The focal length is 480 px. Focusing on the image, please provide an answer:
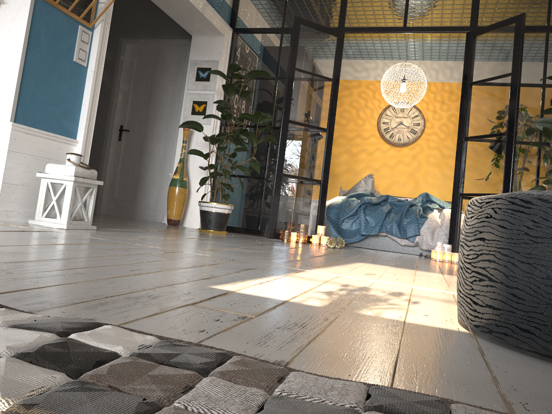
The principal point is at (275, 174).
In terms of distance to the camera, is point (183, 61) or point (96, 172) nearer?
point (96, 172)

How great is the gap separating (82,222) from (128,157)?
319 cm

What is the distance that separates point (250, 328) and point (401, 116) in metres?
7.01

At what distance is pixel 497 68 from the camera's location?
4.48m

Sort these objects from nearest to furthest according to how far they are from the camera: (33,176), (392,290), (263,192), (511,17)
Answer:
(392,290) → (33,176) → (511,17) → (263,192)

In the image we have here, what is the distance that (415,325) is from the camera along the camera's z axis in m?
1.18

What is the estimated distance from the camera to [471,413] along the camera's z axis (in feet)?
1.81

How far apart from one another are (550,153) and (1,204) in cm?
399

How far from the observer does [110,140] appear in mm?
6132

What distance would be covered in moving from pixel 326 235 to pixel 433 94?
3.34 meters

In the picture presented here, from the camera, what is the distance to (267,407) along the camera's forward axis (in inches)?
20.0

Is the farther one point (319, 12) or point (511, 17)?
point (319, 12)

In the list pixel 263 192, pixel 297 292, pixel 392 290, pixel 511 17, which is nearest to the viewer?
pixel 297 292

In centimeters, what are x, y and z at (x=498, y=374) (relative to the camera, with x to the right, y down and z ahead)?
(38, 34, 82)

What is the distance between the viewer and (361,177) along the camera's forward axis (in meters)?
7.64

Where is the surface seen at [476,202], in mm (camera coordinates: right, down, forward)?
(494, 69, 1176)

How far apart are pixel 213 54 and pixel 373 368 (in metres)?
5.12

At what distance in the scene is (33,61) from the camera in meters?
2.98

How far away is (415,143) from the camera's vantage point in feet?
24.5

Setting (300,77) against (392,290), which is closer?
(392,290)

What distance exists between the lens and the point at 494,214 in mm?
1079

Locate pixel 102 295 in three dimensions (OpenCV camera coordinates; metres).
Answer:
(-0.39, 0.27, 1.07)

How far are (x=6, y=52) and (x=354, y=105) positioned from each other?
5731 mm
